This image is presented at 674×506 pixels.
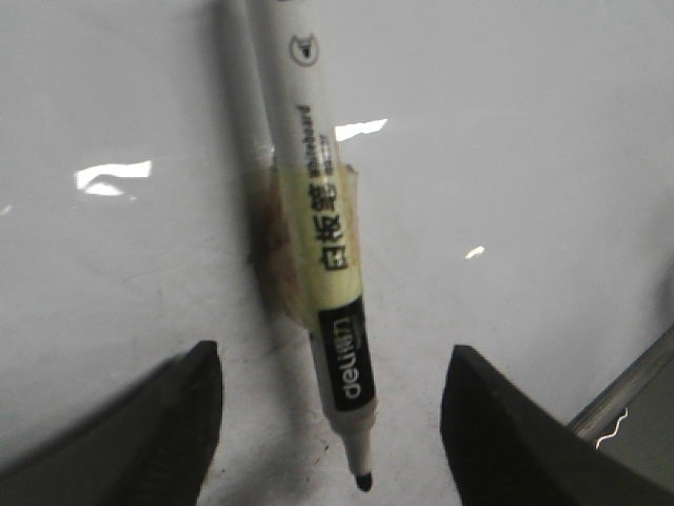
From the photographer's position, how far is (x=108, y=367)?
0.384 feet

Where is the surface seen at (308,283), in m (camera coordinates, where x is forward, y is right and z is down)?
(0.125, -0.007, 0.012)

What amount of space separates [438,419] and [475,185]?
0.09 metres

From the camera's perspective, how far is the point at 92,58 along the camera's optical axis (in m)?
0.11

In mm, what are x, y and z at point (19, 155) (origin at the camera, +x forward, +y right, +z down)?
(101, -61, -15)

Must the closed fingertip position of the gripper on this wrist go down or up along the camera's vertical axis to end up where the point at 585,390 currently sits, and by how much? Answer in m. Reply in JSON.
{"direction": "down", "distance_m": 0.048}

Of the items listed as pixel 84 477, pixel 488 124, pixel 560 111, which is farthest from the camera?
pixel 560 111

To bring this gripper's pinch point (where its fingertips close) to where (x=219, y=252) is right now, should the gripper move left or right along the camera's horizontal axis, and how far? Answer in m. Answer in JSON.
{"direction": "left", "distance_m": 0.029}

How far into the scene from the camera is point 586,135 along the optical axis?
0.23 meters

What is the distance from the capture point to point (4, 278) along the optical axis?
4.03 inches

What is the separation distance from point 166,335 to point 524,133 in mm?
149

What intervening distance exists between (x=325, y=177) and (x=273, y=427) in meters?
0.07

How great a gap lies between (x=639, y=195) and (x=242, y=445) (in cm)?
23.2

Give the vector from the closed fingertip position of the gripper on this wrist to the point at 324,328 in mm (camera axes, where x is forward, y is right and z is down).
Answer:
(10, -3, -10)

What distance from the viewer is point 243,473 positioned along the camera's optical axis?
0.471ft

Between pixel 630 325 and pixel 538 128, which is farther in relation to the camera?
pixel 630 325

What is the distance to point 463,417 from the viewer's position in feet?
0.33

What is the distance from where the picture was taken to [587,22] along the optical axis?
0.21 meters

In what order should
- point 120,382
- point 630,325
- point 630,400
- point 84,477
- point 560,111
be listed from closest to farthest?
1. point 84,477
2. point 120,382
3. point 560,111
4. point 630,325
5. point 630,400

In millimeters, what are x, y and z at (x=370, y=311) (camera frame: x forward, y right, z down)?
(164, 10, 25)

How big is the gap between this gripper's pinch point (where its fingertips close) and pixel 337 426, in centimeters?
2.4

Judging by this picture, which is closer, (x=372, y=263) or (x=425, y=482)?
(x=372, y=263)

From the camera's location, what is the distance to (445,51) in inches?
6.59

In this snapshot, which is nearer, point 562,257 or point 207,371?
point 207,371

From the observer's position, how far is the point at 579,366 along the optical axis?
259 millimetres

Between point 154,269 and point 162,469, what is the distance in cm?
5.5
